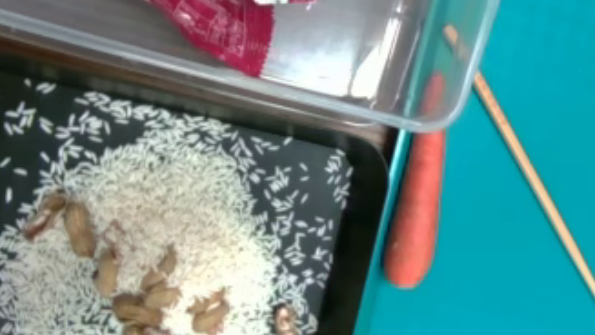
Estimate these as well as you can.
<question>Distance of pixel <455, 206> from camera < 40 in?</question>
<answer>Yes</answer>
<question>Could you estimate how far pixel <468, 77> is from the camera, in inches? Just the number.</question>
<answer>10.0</answer>
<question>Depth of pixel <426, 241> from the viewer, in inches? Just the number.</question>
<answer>13.5</answer>
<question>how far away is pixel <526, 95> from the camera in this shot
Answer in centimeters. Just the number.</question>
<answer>37.2</answer>
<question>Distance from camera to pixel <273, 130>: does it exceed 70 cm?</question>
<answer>No</answer>
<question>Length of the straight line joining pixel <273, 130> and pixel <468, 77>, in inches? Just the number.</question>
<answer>5.1</answer>
